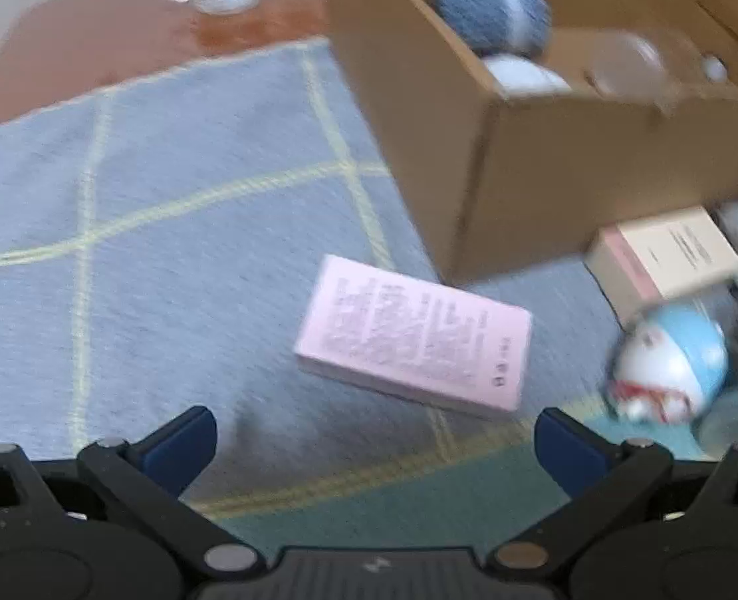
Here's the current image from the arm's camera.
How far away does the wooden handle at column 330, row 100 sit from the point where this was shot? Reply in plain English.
The camera can't see the wooden handle from here.
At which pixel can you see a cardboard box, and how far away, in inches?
column 615, row 161, 6.3 inches
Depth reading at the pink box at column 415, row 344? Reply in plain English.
The camera's distance to the pink box at column 415, row 344 comes out to 6.6 inches.
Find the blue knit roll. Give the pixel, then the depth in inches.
column 492, row 11, 11.0 inches
